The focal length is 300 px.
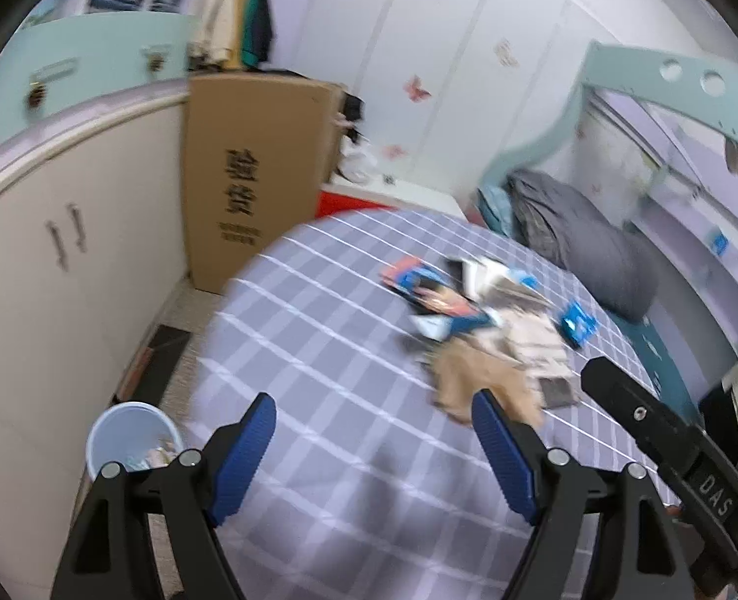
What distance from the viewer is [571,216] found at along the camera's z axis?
1.064 metres

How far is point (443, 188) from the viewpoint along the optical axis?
1548 millimetres

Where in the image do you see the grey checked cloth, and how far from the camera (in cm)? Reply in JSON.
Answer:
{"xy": [331, 361], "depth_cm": 20.4}

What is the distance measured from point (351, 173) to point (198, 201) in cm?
68.8

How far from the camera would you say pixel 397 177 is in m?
1.523

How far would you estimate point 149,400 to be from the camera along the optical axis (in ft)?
2.421

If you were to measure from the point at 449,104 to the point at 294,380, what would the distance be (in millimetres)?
1532

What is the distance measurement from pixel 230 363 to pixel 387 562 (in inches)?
6.03

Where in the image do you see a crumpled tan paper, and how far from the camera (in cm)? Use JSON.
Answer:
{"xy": [474, 376], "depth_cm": 18.9}

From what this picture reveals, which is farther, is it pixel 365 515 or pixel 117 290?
pixel 117 290

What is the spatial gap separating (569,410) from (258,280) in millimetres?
305

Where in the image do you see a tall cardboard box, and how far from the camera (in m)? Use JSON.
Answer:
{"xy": [252, 183], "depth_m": 0.837}

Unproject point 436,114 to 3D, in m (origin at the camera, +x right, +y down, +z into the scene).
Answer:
(0.330, -0.923, 1.283)

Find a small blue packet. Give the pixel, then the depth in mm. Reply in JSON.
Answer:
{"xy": [578, 326], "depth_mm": 320}

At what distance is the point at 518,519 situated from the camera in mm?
143

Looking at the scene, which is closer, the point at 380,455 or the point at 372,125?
the point at 380,455

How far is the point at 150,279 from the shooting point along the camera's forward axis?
0.810 meters

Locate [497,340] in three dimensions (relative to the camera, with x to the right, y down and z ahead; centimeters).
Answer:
(9.9, 3.0, 21.8)

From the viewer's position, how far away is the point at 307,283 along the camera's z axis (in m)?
0.256

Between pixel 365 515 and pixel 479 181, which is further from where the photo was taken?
pixel 479 181

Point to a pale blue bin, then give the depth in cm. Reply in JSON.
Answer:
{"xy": [133, 440], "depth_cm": 53.2}

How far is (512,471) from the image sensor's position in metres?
0.071
